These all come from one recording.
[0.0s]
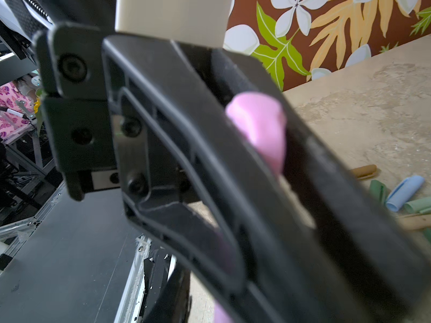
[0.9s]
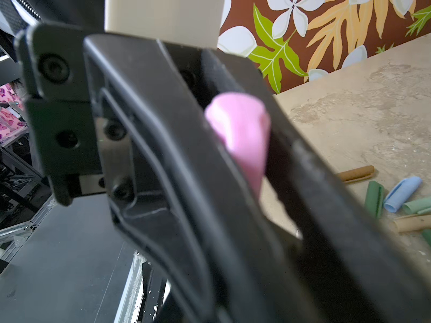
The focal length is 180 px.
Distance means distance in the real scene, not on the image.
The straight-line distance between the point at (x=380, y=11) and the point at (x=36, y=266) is 1.041 m.
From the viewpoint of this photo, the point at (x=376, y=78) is 0.421 m away.
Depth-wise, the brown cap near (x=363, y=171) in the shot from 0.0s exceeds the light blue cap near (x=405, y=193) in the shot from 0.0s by 0.041 m.
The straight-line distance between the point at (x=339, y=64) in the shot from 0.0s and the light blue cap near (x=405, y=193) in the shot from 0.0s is 0.467 m.
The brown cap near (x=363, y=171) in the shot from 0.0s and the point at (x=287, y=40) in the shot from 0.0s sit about 0.408 m from each other.
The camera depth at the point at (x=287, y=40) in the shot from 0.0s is 0.508 m.
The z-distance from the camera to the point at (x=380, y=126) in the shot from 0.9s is 0.325 m.
